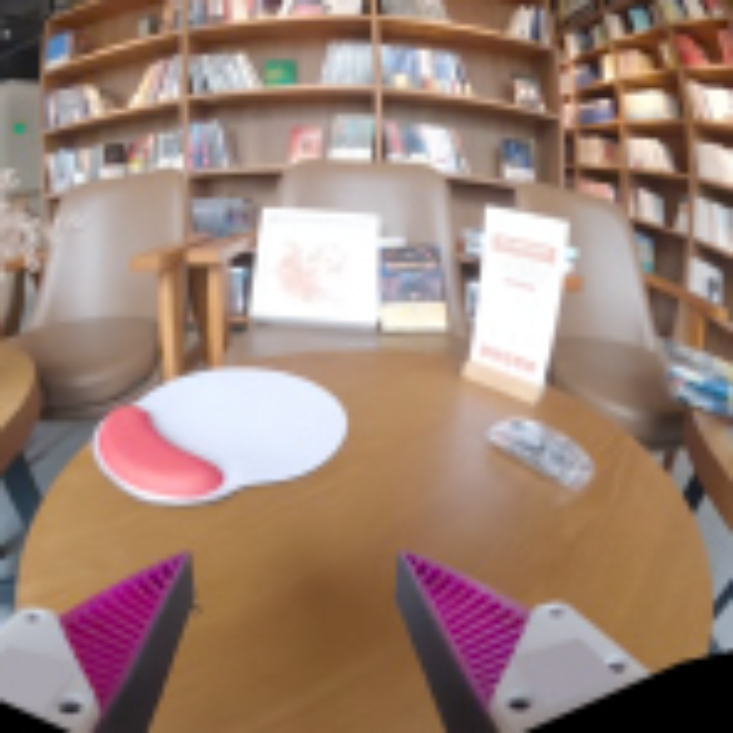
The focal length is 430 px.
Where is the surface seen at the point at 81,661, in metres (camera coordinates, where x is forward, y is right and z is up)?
(0.065, -0.062, -0.068)

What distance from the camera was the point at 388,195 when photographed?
1094 millimetres

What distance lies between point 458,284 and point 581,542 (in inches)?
32.94

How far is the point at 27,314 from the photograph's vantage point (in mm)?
1141

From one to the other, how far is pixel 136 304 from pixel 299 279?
0.47 m

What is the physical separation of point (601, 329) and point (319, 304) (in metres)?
0.81

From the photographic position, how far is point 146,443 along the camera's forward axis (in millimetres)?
348

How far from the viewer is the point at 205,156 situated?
178.2cm

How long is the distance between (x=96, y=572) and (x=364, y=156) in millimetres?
1921

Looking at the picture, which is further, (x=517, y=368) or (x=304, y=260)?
(x=304, y=260)

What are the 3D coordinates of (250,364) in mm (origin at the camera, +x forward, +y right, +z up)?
(557, -152, 4)

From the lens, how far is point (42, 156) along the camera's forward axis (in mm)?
1628

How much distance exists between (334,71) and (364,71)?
0.435ft

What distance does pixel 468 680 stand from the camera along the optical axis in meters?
0.07

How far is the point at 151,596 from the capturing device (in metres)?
0.10

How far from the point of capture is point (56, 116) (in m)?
1.54

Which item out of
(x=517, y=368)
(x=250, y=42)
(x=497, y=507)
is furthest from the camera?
(x=250, y=42)

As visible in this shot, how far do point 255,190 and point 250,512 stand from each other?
2.12 meters

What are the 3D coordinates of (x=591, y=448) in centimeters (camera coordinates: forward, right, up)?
(42.8, 25.3, -8.4)

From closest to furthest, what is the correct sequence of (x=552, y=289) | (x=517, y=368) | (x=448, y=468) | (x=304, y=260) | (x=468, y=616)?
(x=468, y=616), (x=448, y=468), (x=552, y=289), (x=517, y=368), (x=304, y=260)

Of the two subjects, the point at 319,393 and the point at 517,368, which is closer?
the point at 319,393

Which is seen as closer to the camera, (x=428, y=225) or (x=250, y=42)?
(x=428, y=225)

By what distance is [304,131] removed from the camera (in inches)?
77.07
